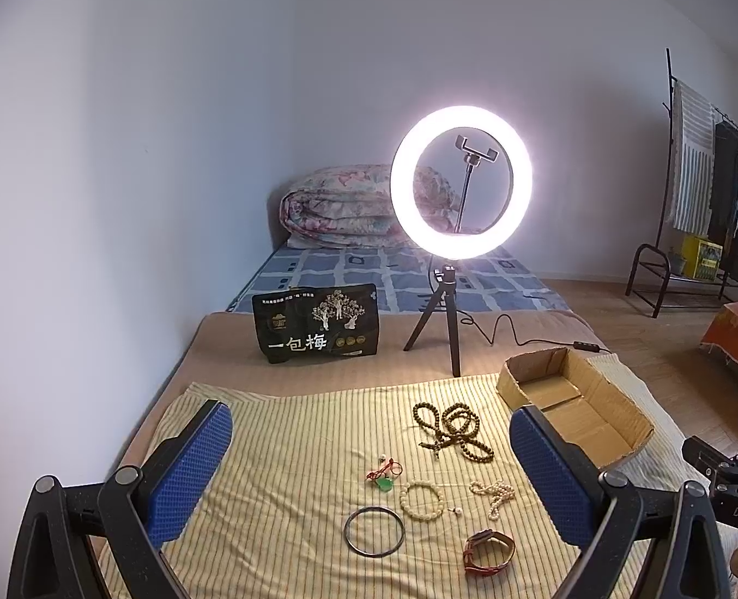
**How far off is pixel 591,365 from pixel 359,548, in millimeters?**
489mm

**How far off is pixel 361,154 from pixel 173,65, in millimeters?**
1250mm

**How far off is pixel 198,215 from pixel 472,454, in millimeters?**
737mm

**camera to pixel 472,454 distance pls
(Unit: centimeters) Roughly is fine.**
42cm

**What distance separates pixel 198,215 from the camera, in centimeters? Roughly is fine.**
70cm

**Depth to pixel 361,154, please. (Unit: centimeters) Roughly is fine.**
163cm

